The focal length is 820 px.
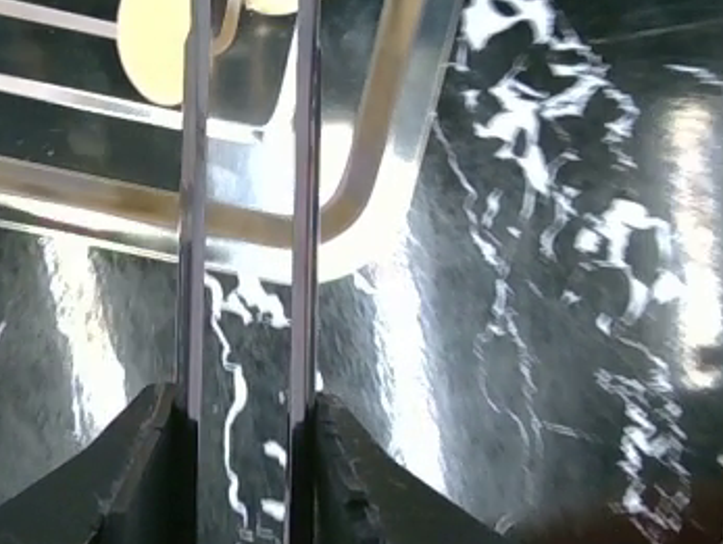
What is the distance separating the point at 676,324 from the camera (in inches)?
11.75

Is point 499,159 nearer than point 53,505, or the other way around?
point 53,505

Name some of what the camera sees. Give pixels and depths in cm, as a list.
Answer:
- silver tray [5,171]: 24.6 cm

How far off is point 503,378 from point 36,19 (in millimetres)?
195

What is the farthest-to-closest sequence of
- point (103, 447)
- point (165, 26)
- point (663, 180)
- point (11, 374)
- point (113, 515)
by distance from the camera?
point (663, 180), point (11, 374), point (165, 26), point (103, 447), point (113, 515)

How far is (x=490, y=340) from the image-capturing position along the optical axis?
0.949 ft

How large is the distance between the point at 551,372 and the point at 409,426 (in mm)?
53

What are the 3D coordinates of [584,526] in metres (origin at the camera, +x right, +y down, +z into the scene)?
(0.082, 0.095, 0.312)

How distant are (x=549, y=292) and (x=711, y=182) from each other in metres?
0.06

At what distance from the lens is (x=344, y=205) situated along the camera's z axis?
263mm

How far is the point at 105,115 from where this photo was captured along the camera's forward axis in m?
0.25

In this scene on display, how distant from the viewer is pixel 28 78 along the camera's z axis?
0.804 feet

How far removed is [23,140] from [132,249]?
0.05 m

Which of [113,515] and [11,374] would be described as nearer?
[113,515]

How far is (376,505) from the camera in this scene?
0.09 meters

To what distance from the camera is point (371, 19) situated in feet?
0.84

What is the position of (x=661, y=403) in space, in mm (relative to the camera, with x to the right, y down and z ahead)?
(107, 48, 305)

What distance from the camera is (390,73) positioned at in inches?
10.09
